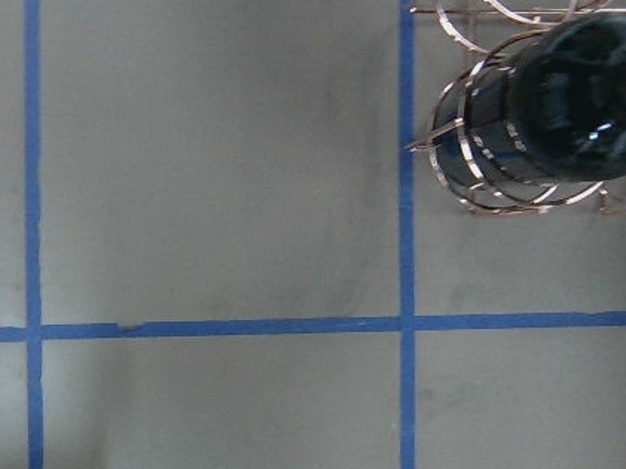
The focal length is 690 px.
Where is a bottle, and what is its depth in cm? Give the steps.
Pixel: (580, 107)
Edge pixels: (583, 17), (593, 181)
Apparent span = sqrt((593 - 583)^2 + (181 - 17)^2) = 164 px
Physical span: about 6.8 cm
Depth = focal length * physical span / apparent span = 690 * 6.8 / 164 = 28.6 cm
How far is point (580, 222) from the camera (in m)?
0.457
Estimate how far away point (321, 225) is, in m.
0.452
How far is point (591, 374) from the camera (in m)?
0.461
